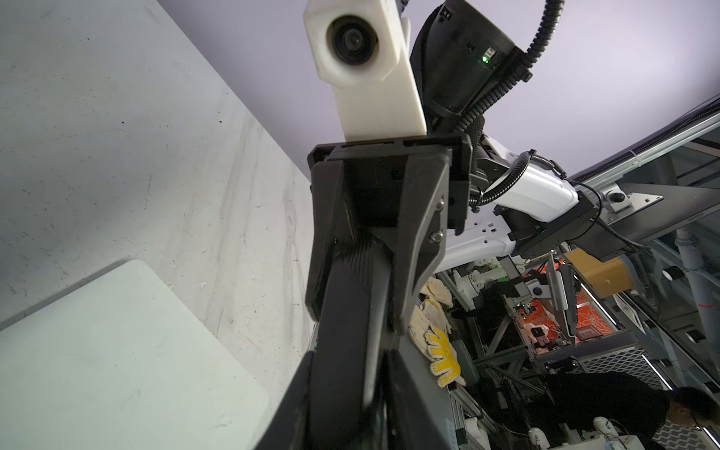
Report the depth value at the point at x=202, y=418. Use centimeters.
25.2
How far into the scene is the point at x=54, y=305, counting from the camera, in centimeters?
20.6
Report the depth value at the point at x=356, y=264. Use centimeters.
10.4
What's the distance to the point at x=272, y=400 from the camera position, in centimeters?
32.0
For this image, is the point at x=240, y=213 less than 90 centimeters away from the camera? Yes or no?
yes
